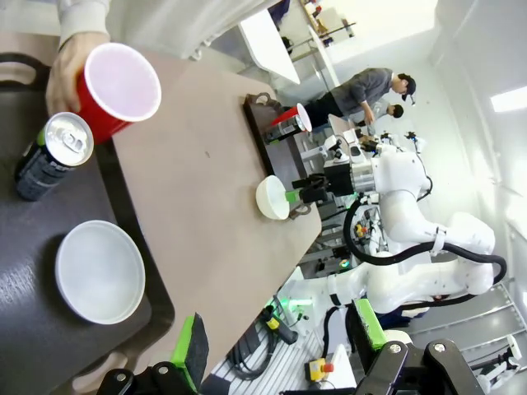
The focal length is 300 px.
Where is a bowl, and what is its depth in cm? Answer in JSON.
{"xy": [273, 205], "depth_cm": 75.4}
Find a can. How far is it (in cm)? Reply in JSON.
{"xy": [62, 146], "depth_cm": 20.8}
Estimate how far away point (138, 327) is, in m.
0.375
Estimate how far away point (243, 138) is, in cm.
78.9
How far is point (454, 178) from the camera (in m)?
3.725
